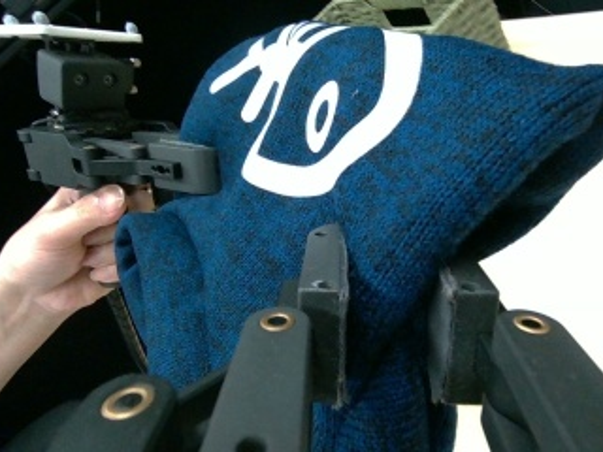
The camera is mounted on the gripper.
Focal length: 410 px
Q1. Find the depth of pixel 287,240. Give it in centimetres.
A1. 12.8 centimetres from the camera.

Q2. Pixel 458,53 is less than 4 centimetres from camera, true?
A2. No

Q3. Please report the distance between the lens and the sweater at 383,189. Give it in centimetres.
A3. It's about 9.1 centimetres away.

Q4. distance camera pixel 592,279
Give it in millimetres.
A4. 259 millimetres from the camera.

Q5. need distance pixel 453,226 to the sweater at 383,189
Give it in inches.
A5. I'd say 0.7 inches.

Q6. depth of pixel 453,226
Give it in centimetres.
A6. About 7.8 centimetres from the camera.

